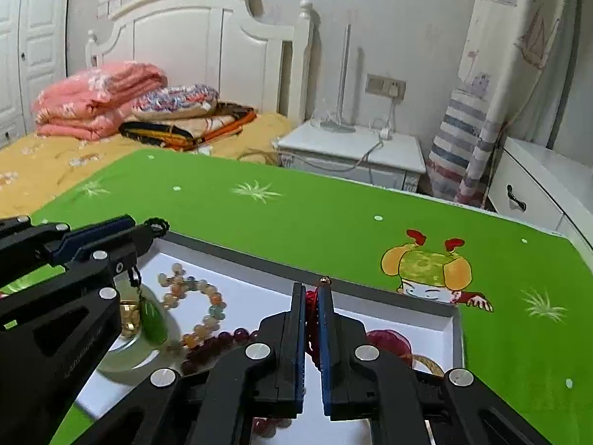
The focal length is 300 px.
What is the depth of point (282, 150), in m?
1.054
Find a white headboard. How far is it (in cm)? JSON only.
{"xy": [197, 32], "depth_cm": 122.8}
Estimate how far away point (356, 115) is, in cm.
130.9
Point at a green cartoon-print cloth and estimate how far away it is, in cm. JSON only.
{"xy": [550, 341], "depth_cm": 20.4}
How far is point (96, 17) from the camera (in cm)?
130.4
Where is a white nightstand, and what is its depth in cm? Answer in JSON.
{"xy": [395, 164], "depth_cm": 96.7}
